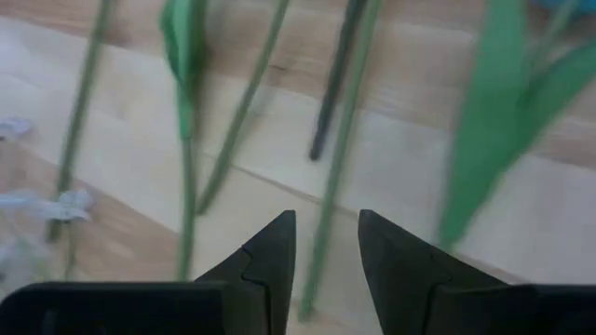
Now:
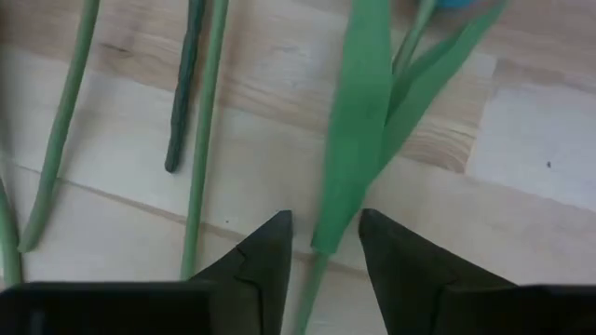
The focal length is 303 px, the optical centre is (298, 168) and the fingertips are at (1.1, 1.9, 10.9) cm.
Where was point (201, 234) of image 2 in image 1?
[332, 214]
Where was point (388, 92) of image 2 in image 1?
[520, 87]
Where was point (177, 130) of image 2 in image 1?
[321, 127]
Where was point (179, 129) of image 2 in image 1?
[323, 127]
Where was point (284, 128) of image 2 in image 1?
[413, 127]
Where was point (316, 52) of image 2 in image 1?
[446, 63]
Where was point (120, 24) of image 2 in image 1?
[284, 50]
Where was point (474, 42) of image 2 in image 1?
out of view
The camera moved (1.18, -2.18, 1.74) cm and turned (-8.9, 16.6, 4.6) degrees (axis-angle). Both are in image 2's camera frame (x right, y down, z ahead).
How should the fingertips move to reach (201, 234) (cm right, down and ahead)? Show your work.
In image 1: (332, 214)
Lens distortion: small
With the camera's turn undone = (332, 214) rotated by (8.9, -16.6, -4.6) degrees = (245, 167)
Disparity in y = 167 - 234 = -67 px
Pixels from centre = 167 - 168 = -1 px
Depth = (focal length * move down - pixels from centre * move ahead) / disparity = (303 * (-2.18) - (-1) * 1.74) / (-67) = (-660.54 - (-1.74)) / (-67) = -658.8 / (-67) = 9.8 cm
Right of the camera = (x - centre x) * depth / focal length = (201 - 298) * 9.8 / 303 = -3.1 cm
Down from the camera = (y - centre y) * depth / focal length = (234 - 168) * 9.8 / 303 = 2.1 cm
From the fingertips = (right, down, depth) - fingertips = (-3.1, 2.1, 9.8) - (1.1, 1.9, 10.9) = (-4.2, 0.2, -1.1) cm
Is that point where the fingertips would close? maybe
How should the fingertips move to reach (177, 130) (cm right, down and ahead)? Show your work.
In image 1: (321, 127)
Lens distortion: small
With the camera's turn undone = (321, 127) rotated by (8.9, -16.6, -4.6) degrees = (226, 78)
Disparity in y = 78 - 130 = -52 px
Pixels from centre = 78 - 168 = -90 px
Depth = (focal length * move down - pixels from centre * move ahead) / disparity = (303 * (-2.18) - (-90) * 1.74) / (-52) = (-660.54 - (-156.6)) / (-52) = -503.94 / (-52) = 9.7 cm
Right of the camera = (x - centre x) * depth / focal length = (177 - 298) * 9.7 / 303 = -3.9 cm
Down from the camera = (y - centre y) * depth / focal length = (130 - 168) * 9.7 / 303 = -1.2 cm
From the fingertips = (right, down, depth) - fingertips = (-3.9, -1.2, 9.7) - (1.1, 1.9, 10.9) = (-5.0, -3.1, -1.2) cm
Is that point where the fingertips would close? no
